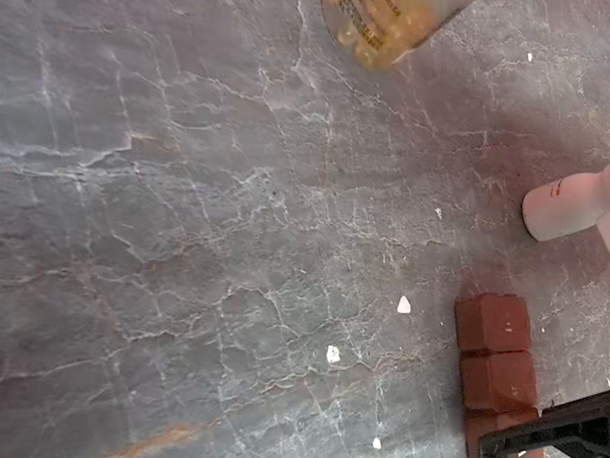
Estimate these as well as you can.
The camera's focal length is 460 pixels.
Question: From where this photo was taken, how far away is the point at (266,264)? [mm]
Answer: 196

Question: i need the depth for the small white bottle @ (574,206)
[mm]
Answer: 267

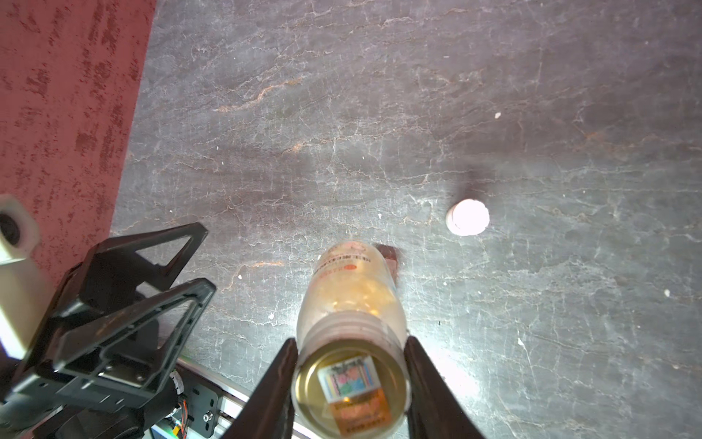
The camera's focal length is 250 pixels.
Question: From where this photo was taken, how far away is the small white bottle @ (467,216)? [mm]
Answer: 235

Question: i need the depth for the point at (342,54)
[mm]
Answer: 369

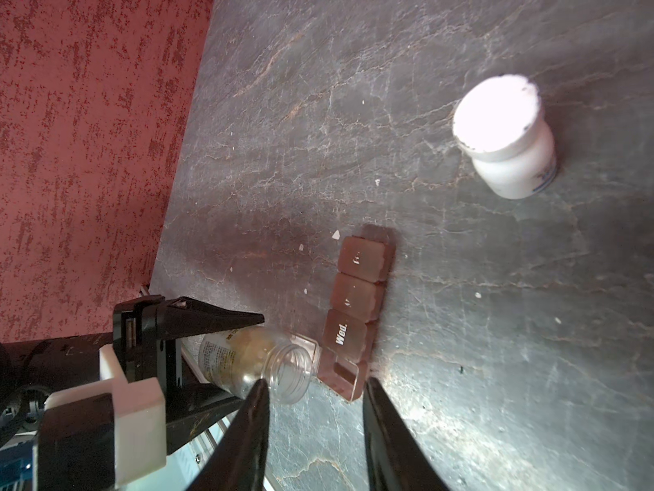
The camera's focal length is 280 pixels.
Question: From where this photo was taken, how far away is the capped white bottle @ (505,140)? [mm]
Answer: 115

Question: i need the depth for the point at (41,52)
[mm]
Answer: 459

